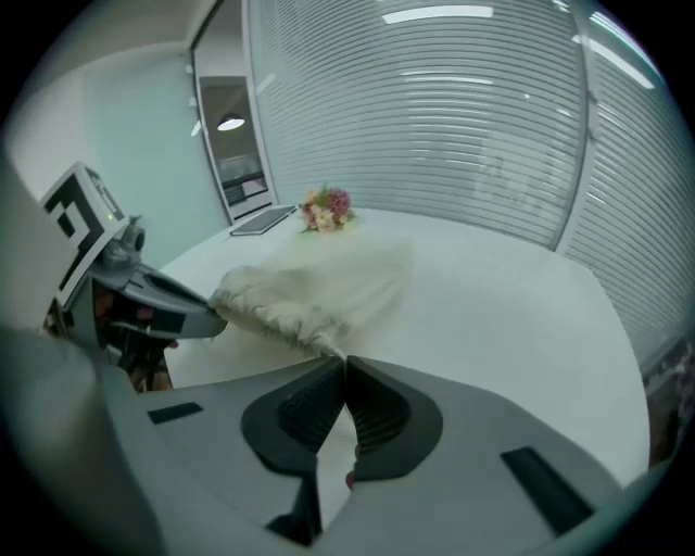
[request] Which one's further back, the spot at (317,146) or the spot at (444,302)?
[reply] The spot at (317,146).
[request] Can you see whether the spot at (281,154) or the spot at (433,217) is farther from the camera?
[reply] The spot at (281,154).
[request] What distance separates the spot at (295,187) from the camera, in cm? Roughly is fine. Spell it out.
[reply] Sixty-five centimetres.
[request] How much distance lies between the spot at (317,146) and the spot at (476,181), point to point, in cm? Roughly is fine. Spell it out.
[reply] Fifty-two centimetres.
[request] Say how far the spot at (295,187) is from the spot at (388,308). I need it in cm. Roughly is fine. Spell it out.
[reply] Sixty-nine centimetres.
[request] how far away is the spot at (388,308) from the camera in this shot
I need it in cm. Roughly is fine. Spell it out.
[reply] Twenty centimetres.
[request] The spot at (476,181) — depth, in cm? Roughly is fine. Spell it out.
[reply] Thirty-two centimetres.
